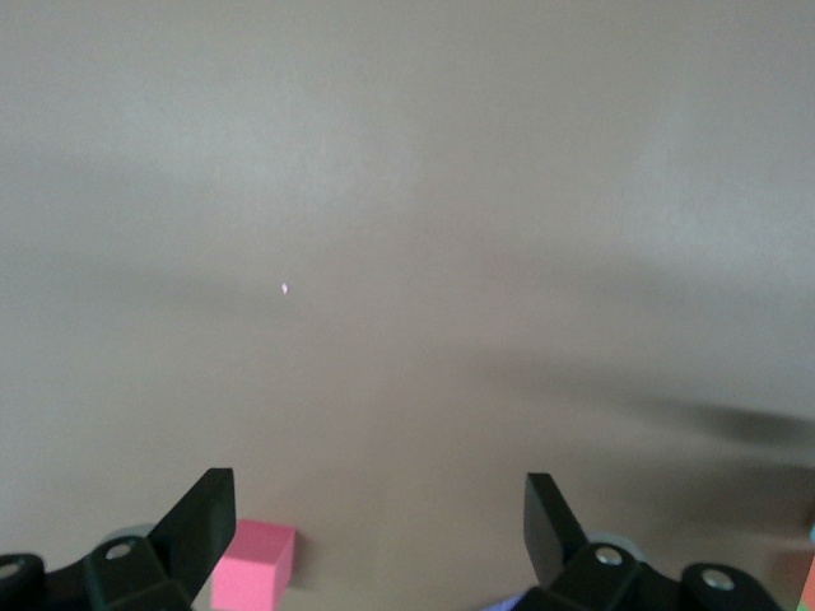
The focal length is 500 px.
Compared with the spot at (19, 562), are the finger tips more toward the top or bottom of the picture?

top

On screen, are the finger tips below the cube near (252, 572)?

no

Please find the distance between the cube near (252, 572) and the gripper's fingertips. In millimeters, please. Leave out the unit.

379

